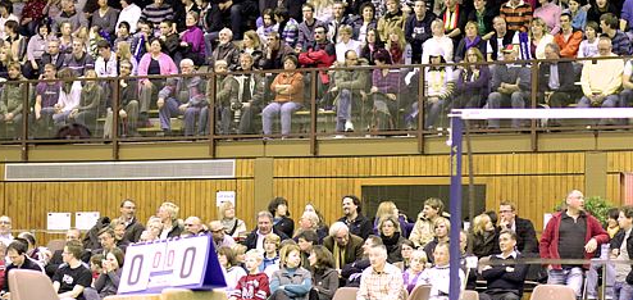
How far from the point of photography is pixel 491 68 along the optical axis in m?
19.2

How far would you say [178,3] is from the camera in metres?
24.0

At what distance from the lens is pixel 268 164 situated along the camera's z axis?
70.9 feet

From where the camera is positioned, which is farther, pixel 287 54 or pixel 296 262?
pixel 287 54

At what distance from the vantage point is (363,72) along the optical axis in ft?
65.7

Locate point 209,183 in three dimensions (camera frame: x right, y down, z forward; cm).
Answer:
(-153, 49, 2206)

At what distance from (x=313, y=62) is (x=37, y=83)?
4066 millimetres

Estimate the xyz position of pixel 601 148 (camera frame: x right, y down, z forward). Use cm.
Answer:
(361, -2, 1969)

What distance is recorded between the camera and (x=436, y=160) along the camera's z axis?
67.5 ft

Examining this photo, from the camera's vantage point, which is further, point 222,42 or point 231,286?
point 222,42

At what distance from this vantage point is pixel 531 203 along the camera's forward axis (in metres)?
20.4

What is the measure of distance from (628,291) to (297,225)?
21.8 ft

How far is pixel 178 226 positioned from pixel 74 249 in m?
1.30

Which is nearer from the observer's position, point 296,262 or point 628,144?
point 296,262

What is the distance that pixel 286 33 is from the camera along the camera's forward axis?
21.9 metres

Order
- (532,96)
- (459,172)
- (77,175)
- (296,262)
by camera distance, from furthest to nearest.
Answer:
(77,175) > (532,96) > (296,262) > (459,172)

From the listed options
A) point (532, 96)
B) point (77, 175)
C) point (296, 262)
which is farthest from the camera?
point (77, 175)

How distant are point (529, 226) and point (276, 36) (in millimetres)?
5933

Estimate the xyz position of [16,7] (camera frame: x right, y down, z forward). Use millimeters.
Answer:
(-5139, -2445, 26191)

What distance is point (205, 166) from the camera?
2172 cm

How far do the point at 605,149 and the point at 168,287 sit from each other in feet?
42.2

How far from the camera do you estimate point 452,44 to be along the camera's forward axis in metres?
20.8

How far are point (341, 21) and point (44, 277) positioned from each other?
41.1ft
